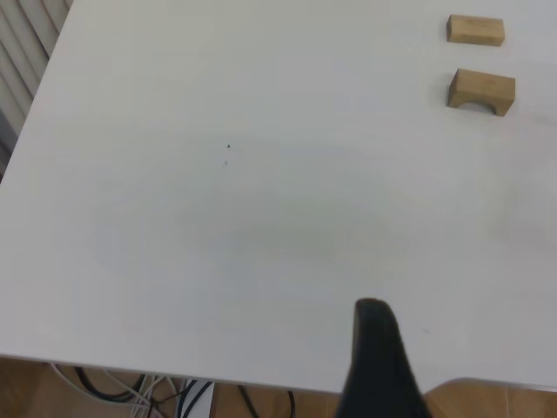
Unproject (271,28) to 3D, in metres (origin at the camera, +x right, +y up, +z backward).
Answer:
(-0.015, 0.221, -0.633)

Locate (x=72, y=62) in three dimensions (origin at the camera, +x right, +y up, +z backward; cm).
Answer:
(-24.0, 17.4, -61.0)

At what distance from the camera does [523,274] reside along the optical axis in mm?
497

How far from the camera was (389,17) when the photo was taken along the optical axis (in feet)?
2.10

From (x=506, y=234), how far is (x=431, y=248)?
7.4cm

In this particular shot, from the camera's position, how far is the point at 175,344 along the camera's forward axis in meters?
0.47

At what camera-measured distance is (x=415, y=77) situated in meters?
0.60

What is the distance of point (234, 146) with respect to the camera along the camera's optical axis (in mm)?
560

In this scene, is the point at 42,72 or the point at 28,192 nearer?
the point at 28,192

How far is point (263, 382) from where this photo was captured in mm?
455

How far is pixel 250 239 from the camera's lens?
0.51 meters

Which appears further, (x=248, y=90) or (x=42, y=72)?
(x=42, y=72)

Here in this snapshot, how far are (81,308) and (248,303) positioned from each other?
0.492ft

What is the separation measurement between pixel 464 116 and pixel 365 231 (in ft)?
0.58

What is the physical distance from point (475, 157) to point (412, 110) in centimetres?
8.4

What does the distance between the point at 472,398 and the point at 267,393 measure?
1.625ft

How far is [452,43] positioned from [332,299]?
34.1 cm

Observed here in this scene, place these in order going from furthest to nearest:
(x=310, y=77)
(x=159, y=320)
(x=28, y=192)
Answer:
(x=310, y=77)
(x=28, y=192)
(x=159, y=320)

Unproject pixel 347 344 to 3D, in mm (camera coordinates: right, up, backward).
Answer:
(56, -113, -469)

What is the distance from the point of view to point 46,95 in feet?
1.93

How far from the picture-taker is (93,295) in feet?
1.60

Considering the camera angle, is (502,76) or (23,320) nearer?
(23,320)

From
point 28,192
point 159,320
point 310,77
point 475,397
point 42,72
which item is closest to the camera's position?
point 159,320
